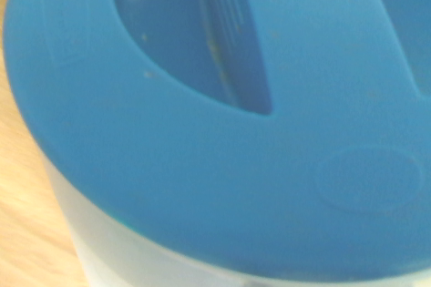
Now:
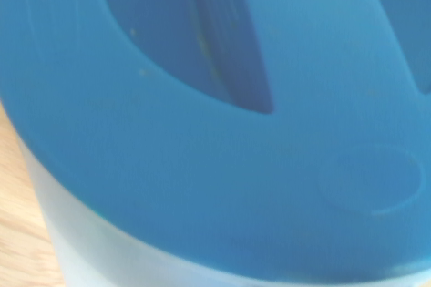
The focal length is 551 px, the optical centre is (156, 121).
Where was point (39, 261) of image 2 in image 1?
[82, 283]
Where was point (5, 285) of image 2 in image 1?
out of view
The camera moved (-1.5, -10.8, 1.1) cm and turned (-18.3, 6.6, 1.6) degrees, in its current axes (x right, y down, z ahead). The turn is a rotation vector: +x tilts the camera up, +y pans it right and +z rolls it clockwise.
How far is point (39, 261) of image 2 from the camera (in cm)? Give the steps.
In image 1: (82, 283)
Lens distortion: small
Corrected for the turn = (82, 283) rotated by (18.3, -6.6, -1.6) degrees = (22, 107)
Shift in y = 107 − 261 = -154 px
Pixels from centre = 107 − 121 = -14 px
Depth = (focal length × move down − pixels from centre × move ahead) / shift = (551 × (-10.8) − (-14) × 1.1) / (-154) = (-5950.8 − (-15.4)) / (-154) = -5935.4 / (-154) = 38.5 cm
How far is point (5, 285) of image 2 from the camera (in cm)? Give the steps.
In image 1: out of view, so can't triangulate
Depth ≈ 38.2 cm
